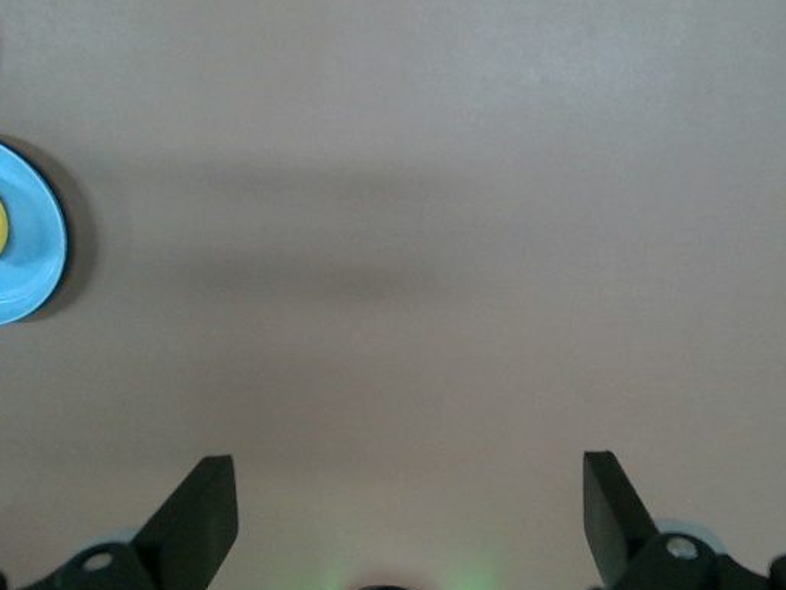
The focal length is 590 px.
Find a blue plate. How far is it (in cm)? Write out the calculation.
Pixel: (9, 288)
Opposite edges: (12, 152), (12, 321)
Apparent size = 321 - 152 = 169 px
Real size ≈ 17.4 cm
Distance from the camera = focal length × real size / apparent size = 590 × 17.4 / 169 = 60.7 cm
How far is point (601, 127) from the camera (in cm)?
55.7
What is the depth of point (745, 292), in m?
0.590
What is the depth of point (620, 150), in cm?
56.1
